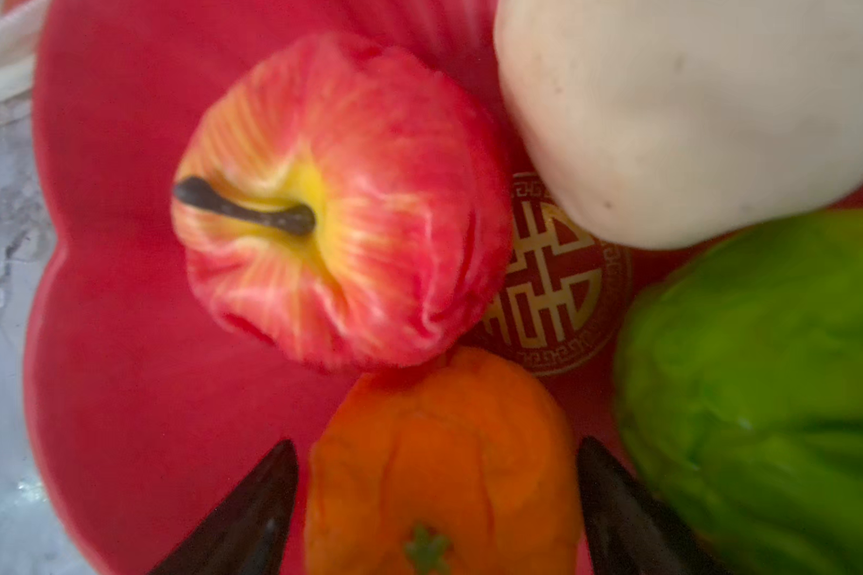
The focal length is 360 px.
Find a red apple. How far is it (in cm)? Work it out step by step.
Position in the image: (343, 219)
Edge pixels: (280, 349), (419, 60)
Apparent span = sqrt((419 - 280)**2 + (349 - 60)**2) = 321 px
Actual span ~ 5.4 cm
Distance = focal length * actual span / apparent span = 360 * 5.4 / 321 = 6.1 cm
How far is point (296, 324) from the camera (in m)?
0.061
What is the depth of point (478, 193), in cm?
6.2
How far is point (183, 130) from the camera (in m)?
0.102
